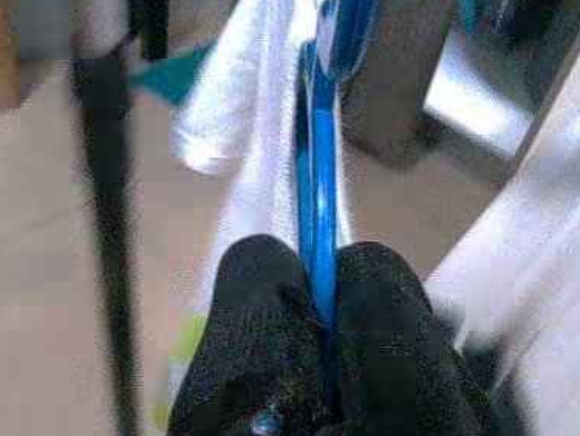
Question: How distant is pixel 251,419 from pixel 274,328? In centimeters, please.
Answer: Pixel 251,419 lies at a distance from pixel 274,328 of about 1.1 cm.

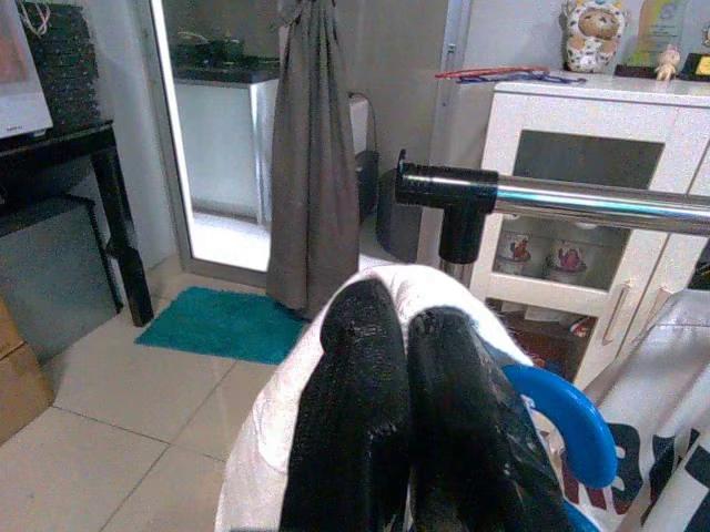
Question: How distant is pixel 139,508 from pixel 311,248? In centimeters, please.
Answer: Pixel 139,508 lies at a distance from pixel 311,248 of about 80.3 cm.

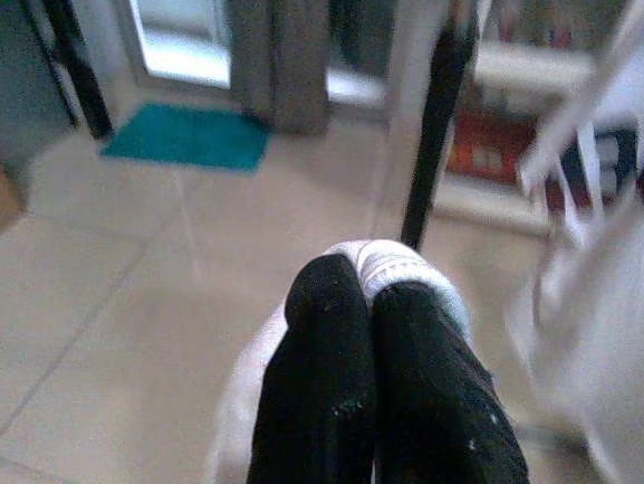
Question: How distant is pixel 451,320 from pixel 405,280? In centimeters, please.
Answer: Pixel 451,320 lies at a distance from pixel 405,280 of about 1.1 cm.

